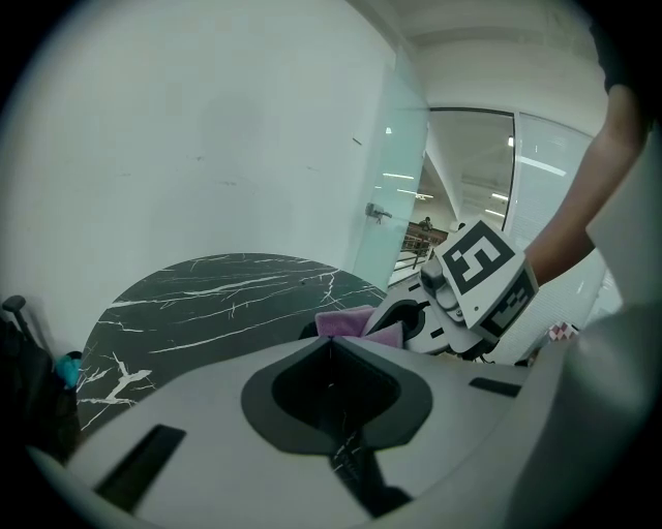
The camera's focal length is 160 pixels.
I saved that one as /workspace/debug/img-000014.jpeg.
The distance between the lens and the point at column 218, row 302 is 317 mm.
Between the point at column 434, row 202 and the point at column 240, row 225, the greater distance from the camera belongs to the point at column 434, row 202.
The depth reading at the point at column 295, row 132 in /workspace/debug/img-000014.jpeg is 577 mm.
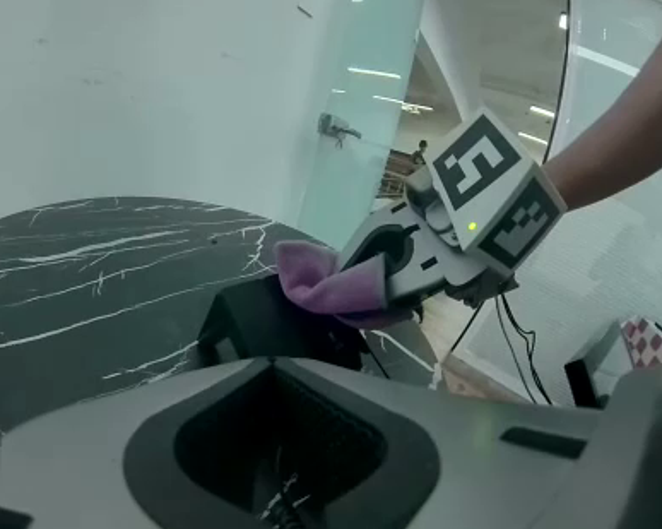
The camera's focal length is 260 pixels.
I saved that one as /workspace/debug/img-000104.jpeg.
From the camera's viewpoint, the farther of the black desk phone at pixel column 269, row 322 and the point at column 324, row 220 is the point at column 324, row 220.
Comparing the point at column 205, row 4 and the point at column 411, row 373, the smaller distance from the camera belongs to the point at column 411, row 373.
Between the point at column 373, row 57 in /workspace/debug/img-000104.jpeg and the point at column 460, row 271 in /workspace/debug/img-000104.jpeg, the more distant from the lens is the point at column 373, row 57 in /workspace/debug/img-000104.jpeg.
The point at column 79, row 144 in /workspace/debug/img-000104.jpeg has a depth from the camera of 369 mm.
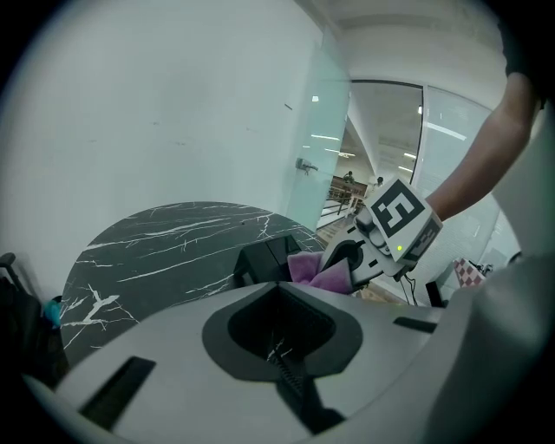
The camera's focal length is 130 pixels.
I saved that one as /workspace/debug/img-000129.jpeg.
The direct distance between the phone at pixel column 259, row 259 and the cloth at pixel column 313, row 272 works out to 92 mm.
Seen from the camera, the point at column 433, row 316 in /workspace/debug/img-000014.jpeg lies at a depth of 135 mm.
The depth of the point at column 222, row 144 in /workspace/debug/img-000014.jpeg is 426 mm.
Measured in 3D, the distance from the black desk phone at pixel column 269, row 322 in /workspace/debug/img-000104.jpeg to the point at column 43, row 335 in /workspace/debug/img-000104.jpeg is 247 mm.
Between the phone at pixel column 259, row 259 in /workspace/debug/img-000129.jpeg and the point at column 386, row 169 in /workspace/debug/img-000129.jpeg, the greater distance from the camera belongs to the point at column 386, row 169 in /workspace/debug/img-000129.jpeg.
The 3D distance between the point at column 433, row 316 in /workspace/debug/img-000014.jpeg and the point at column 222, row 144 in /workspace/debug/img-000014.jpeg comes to 759 mm.
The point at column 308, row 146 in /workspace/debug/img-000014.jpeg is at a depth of 641 mm.
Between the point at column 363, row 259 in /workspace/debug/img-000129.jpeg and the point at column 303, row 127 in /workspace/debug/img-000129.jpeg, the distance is 1124 mm.
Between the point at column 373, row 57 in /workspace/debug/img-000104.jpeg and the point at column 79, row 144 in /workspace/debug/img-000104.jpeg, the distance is 1296 mm.
